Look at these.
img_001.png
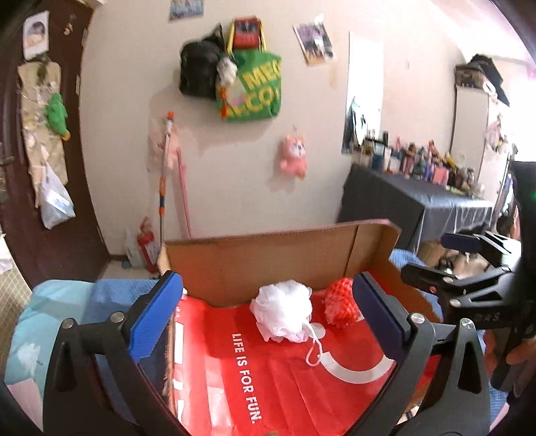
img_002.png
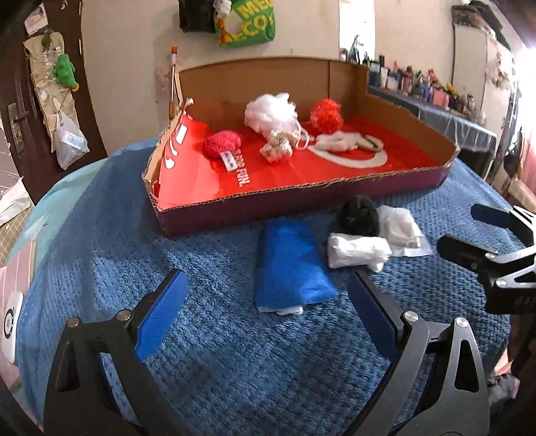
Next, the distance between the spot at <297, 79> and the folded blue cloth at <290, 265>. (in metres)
0.343

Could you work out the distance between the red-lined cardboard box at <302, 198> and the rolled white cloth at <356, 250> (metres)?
0.061

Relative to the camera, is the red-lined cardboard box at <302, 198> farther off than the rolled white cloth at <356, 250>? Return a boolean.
true

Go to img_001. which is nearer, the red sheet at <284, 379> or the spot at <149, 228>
red sheet at <284, 379>

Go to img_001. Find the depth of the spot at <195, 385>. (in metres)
0.168

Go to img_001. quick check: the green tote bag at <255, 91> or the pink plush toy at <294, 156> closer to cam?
green tote bag

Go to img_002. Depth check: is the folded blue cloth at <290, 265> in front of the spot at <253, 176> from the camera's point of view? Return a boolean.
true

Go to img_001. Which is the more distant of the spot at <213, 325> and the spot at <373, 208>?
spot at <373, 208>

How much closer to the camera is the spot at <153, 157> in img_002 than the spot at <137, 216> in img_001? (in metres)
1.040

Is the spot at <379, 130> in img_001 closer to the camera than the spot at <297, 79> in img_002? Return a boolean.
false

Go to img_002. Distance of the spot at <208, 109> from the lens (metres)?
0.330

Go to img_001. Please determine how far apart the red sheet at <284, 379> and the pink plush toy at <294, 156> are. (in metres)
1.059

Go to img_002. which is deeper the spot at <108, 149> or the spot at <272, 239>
spot at <108, 149>

